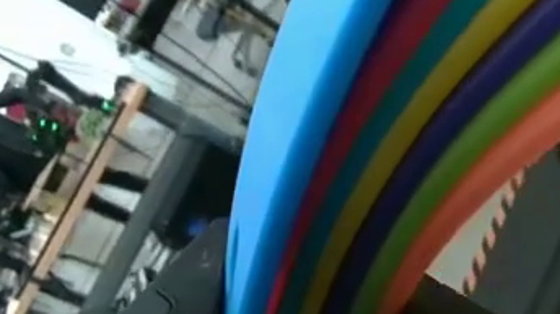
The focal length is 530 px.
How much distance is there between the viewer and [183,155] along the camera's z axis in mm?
2271

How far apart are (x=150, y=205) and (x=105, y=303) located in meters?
0.490

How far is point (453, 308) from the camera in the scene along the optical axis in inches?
2.66

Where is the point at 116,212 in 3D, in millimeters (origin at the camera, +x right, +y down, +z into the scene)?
(-821, 276, 2591)

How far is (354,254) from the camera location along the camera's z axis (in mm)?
68

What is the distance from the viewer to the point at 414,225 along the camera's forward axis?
0.065m

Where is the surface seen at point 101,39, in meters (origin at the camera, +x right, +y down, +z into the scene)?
(-1.109, -0.729, 3.186)

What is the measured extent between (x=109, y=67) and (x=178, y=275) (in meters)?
3.280

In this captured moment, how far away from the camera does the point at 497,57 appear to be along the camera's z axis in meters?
0.055

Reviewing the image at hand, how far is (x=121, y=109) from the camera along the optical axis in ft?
7.430

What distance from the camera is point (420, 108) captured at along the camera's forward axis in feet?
0.193

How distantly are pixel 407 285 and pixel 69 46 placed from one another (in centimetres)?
342.7

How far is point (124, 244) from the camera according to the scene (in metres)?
2.316

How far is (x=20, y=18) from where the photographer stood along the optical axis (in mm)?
3022

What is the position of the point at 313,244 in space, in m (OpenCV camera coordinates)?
(0.004, 0.011, 0.068)

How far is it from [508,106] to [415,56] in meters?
0.011

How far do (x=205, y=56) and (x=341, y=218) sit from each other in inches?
131.96
